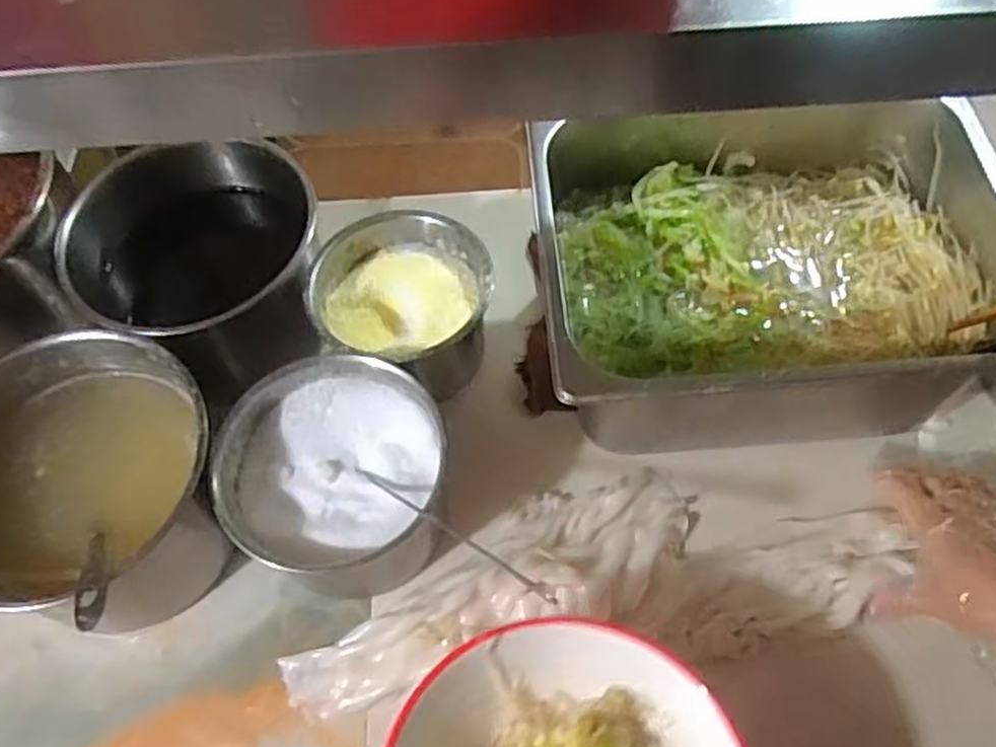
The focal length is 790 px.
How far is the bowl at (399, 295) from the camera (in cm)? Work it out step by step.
Edge pixels: (438, 213), (438, 402)
Real size ~ 15.2 cm
Size in pixels = 402 - 213 = 189 px
Distance from the camera = focal length * real size / size in pixels = 790 * 15.2 / 189 = 63.5 cm
